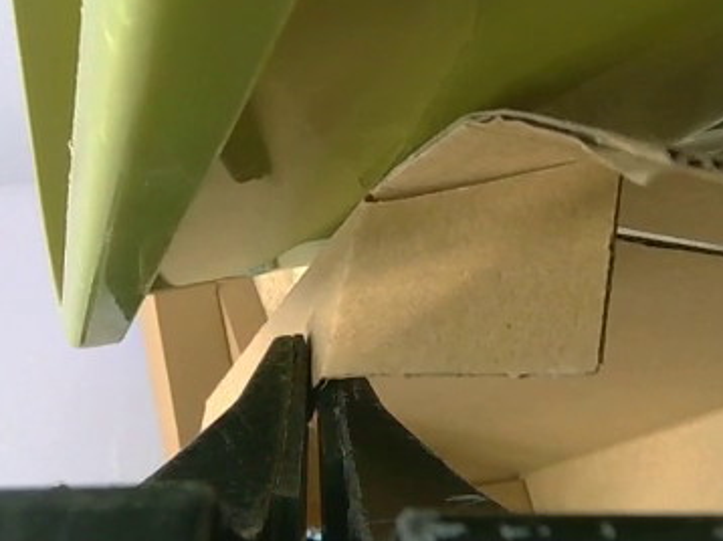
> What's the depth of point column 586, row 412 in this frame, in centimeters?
The depth of point column 586, row 412 is 23.7 centimetres.
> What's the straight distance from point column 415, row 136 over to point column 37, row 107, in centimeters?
From point column 415, row 136 to point column 37, row 107 it is 14.3 centimetres.
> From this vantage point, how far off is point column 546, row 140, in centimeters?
Point column 546, row 140 lies at roughly 10.7 centimetres from the camera.
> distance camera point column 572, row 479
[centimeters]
From where the picture was taken, point column 572, row 479 is about 29.5 centimetres away.
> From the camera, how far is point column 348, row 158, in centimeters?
Point column 348, row 158 lies at roughly 12.0 centimetres from the camera.
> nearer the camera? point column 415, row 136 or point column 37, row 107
Between point column 415, row 136 and point column 37, row 107, the one more in the foreground is point column 415, row 136.
